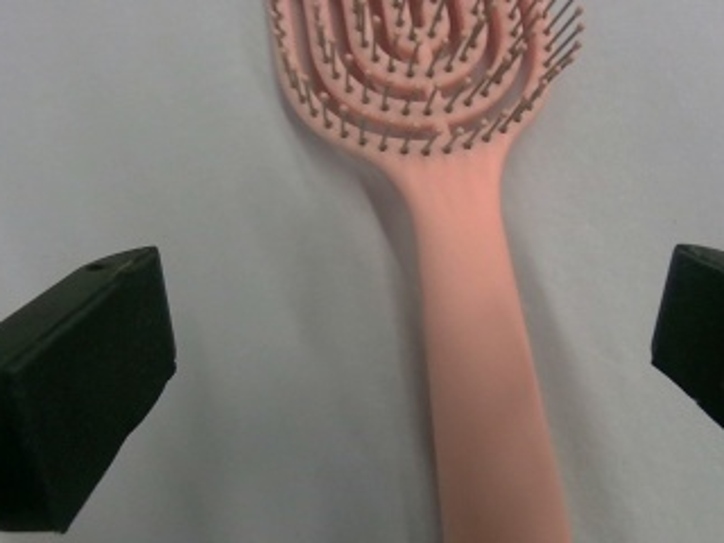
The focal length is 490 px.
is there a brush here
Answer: yes
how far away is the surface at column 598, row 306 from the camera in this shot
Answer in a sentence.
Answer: The distance between the lens and the surface at column 598, row 306 is 13.4 cm.
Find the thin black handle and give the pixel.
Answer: No thin black handle in view, so I can't say.
